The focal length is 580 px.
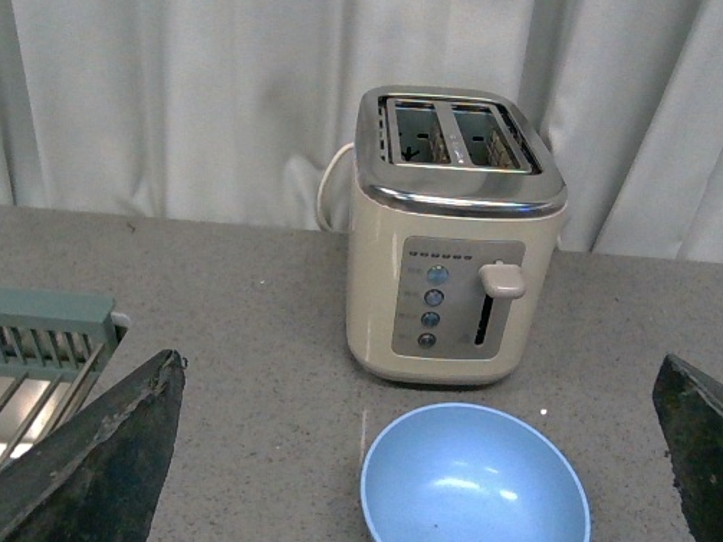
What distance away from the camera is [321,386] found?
1.557ft

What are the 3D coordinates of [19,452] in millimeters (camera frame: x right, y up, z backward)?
(-267, -141, -444)

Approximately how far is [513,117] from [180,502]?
407 mm

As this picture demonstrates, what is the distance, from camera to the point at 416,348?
44.4 cm

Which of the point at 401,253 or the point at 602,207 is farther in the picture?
the point at 602,207

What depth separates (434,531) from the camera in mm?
374

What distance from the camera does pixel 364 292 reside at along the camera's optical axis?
435mm

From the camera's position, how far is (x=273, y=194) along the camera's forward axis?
2.165 ft

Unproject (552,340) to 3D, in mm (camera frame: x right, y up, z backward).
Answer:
(182, -65, -545)

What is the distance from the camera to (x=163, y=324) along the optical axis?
1.740 feet

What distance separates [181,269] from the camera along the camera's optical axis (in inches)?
23.74

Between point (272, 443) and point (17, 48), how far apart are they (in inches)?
19.42

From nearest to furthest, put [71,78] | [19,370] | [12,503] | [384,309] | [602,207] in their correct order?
[12,503]
[384,309]
[19,370]
[71,78]
[602,207]

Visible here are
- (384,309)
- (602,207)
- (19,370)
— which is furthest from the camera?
(602,207)

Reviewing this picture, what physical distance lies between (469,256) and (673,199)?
1.151 ft

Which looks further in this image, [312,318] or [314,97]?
[314,97]

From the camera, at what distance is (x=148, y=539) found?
0.358 meters

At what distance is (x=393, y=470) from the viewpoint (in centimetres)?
37.5

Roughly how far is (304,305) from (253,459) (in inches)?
7.16

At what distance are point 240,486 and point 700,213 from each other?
0.572 metres

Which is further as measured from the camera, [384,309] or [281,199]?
[281,199]

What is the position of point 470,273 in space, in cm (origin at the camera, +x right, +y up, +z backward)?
(7.7, -0.2, -40.6)

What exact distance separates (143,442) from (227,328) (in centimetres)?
45.6
